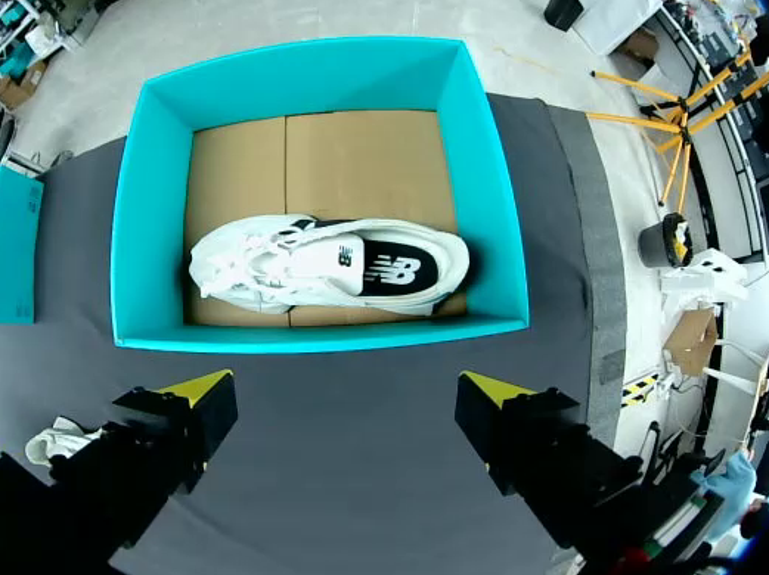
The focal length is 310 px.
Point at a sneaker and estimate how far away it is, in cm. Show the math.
Pixel: (260, 263)
Endpoints: (328, 305), (329, 222)
Size in the image = √((329 - 328)² + (305 - 222)²) = 83 px
Real size ≈ 7.3 cm
Depth = focal length · real size / size in the image = 310 · 7.3 / 83 = 27.3 cm
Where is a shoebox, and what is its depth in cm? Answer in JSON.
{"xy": [375, 123], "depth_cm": 38.4}
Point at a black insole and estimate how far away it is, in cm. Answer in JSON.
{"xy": [399, 269], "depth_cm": 31.3}
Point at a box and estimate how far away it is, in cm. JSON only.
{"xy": [381, 74], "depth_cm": 31.2}
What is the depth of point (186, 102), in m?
0.315
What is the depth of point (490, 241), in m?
0.277
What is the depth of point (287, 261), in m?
0.279
